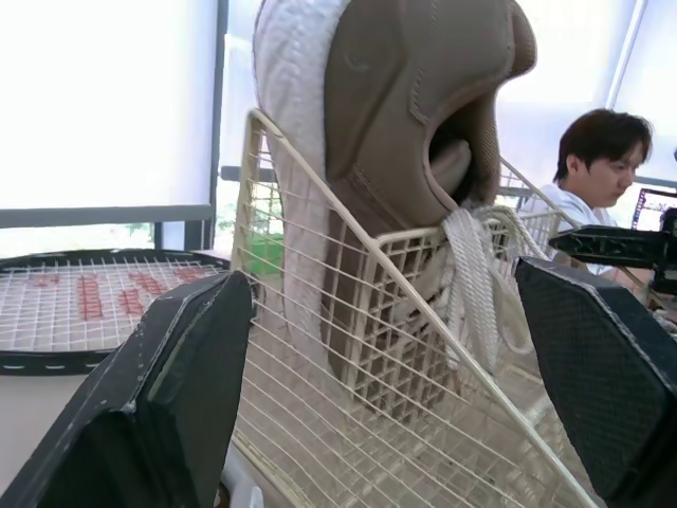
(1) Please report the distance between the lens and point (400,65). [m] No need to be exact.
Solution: 0.17
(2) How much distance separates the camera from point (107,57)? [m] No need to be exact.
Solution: 0.60
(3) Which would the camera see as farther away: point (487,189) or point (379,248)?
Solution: point (487,189)
